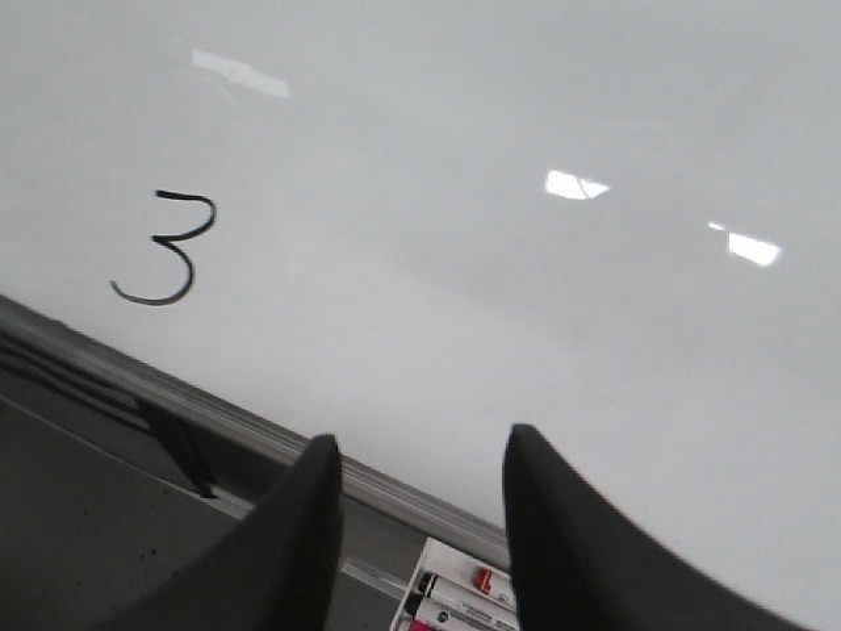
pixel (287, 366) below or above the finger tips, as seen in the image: above
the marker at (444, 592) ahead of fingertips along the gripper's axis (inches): 9.8
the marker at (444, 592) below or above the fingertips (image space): below
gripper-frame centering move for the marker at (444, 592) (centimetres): right: 1.6, then down: 27.3
